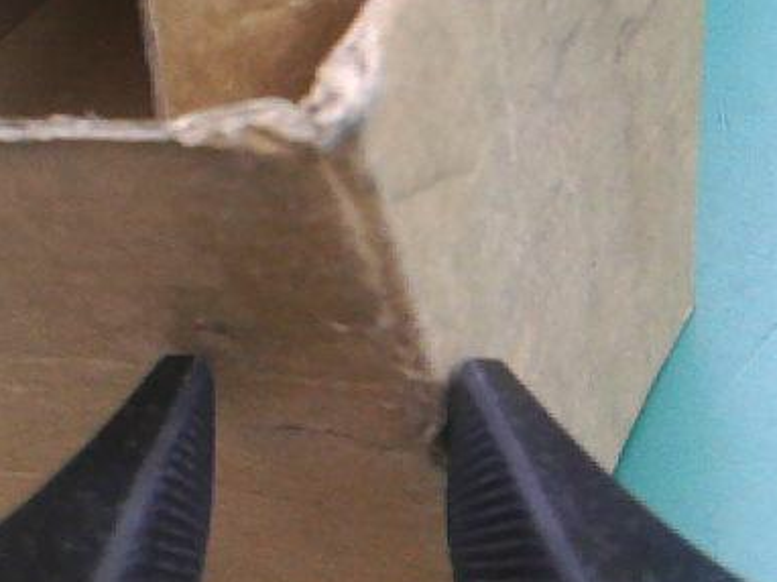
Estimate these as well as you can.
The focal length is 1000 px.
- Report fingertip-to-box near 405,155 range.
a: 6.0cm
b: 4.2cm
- b: 4.2cm
